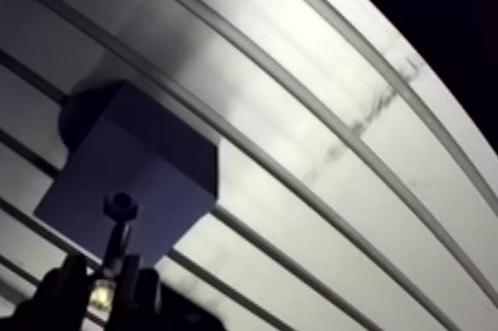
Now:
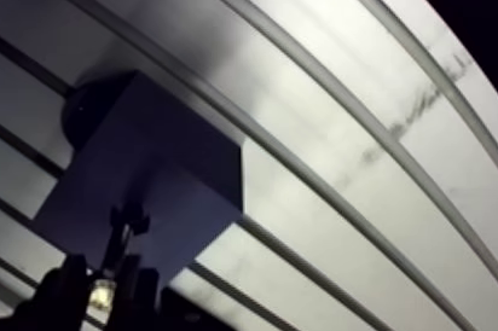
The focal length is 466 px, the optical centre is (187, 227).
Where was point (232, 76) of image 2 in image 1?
[209, 84]
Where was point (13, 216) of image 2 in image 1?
[13, 215]
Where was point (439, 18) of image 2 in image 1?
[392, 27]
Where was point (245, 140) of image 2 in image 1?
[221, 140]
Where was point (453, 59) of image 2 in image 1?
[407, 63]
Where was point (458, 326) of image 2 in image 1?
[429, 312]
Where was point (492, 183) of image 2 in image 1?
[450, 174]
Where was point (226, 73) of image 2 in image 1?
[203, 81]
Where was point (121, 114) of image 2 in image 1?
[112, 115]
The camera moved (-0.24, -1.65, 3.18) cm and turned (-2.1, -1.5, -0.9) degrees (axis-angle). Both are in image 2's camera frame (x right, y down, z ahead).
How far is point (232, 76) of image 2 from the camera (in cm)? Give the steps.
In image 1: (209, 84)
Lens distortion: too large to triangulate
Depth by eye ≈ 24.1 cm
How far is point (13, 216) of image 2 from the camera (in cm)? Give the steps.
In image 1: (13, 215)
Lens distortion: too large to triangulate
Depth by eye ≈ 31.0 cm
